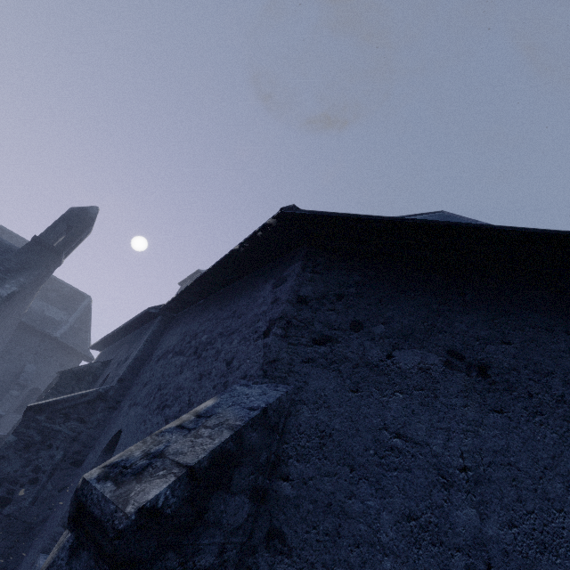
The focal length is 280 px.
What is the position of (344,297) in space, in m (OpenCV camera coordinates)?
(0.74, 0.15, 3.54)

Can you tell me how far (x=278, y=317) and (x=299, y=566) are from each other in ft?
7.30

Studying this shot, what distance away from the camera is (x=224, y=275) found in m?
5.67

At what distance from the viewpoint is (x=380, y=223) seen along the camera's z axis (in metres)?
3.36

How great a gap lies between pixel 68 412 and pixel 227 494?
21.6 ft

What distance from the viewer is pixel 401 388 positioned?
2.78m

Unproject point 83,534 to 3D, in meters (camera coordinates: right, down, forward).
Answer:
(-1.18, 1.46, 1.67)

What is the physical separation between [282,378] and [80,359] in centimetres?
2597

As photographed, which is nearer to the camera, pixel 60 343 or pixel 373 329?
pixel 373 329

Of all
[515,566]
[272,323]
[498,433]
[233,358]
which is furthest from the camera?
[233,358]

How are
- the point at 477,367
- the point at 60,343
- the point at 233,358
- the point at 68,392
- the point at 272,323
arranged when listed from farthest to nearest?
1. the point at 60,343
2. the point at 68,392
3. the point at 233,358
4. the point at 272,323
5. the point at 477,367

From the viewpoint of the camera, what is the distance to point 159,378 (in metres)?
5.84

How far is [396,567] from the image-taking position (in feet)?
6.74

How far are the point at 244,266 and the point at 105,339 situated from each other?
40.0ft

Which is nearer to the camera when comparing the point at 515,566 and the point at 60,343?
the point at 515,566

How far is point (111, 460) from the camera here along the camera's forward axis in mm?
2041

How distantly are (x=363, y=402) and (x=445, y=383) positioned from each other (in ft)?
2.64

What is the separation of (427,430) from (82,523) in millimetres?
2615

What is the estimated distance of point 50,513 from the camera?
5945 millimetres

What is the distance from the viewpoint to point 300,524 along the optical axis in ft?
7.52

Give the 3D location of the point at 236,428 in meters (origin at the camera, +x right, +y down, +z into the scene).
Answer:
(-0.38, 1.12, 2.21)

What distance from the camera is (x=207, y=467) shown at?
1.94 m

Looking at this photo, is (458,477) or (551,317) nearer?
(458,477)
